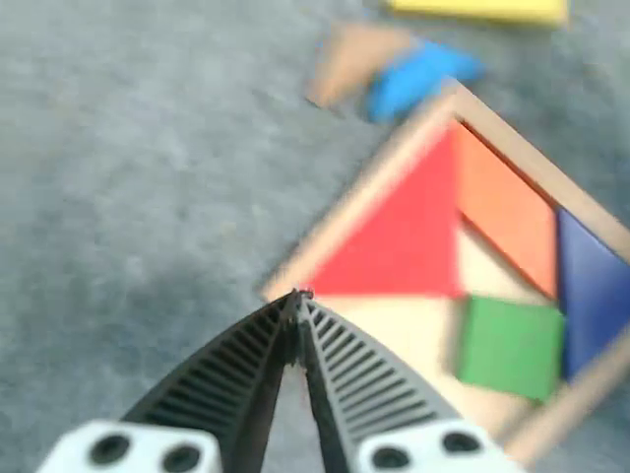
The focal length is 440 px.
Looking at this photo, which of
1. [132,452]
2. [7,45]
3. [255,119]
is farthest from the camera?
[7,45]

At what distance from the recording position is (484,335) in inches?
7.13

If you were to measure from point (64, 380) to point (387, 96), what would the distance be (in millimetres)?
207

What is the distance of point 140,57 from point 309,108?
0.289 feet

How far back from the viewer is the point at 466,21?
0.627 ft

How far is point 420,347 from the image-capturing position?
19.2cm

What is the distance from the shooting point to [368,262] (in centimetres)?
19.0

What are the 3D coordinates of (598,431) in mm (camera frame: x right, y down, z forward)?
(116, 79, 182)

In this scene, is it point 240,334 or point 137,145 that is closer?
point 240,334

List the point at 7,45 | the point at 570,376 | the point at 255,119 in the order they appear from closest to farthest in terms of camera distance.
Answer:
the point at 570,376
the point at 255,119
the point at 7,45

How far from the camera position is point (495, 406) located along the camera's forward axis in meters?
0.186

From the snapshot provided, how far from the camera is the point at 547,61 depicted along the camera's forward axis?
7.33 inches

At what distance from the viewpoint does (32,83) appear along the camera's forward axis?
227 mm

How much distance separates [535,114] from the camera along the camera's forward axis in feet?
0.614

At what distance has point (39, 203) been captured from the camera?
0.743 ft

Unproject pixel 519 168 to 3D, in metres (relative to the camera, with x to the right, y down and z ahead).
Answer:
(0.083, -0.028, 0.180)

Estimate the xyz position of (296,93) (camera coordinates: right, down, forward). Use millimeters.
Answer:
(-8, -66, 204)

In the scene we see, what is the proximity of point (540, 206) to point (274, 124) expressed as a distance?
0.119 m

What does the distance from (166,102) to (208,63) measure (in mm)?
27

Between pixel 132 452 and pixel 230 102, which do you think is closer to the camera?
pixel 132 452

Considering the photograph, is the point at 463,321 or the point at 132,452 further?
the point at 463,321

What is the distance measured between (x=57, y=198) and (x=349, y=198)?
0.148 metres

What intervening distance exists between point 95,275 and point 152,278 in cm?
3.0
